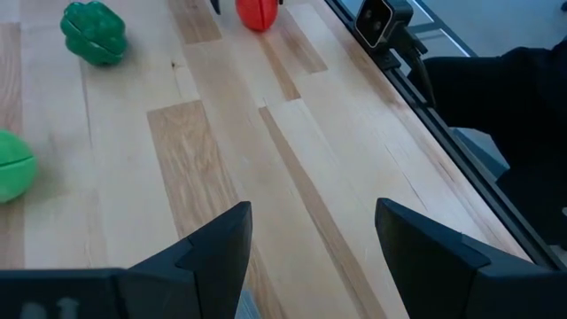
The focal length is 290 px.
In which direction and by how much should the end effector translate sideways to align with the bright green toy fruit located at (19, 167) (cm)? Count right as positive.
-17.7
How far forward must the end effector still travel before its fingertips draw even with the bright green toy fruit located at (19, 167) (cm)?
6.8
